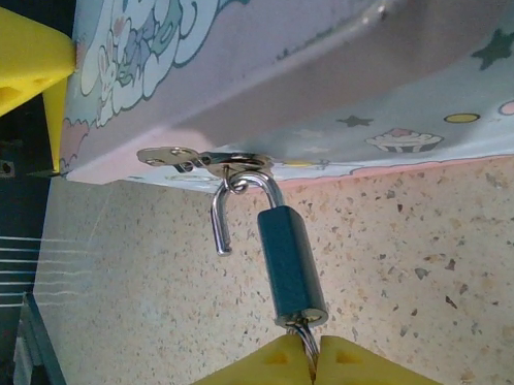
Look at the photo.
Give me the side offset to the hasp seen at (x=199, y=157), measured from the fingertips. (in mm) Roughly 29 mm left.
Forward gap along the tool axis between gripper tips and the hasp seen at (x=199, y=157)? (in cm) I'd say 2.9 cm.
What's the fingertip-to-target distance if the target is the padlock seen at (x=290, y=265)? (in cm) Around 2.2 cm to the padlock seen at (x=290, y=265).
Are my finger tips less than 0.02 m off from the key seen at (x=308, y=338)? yes
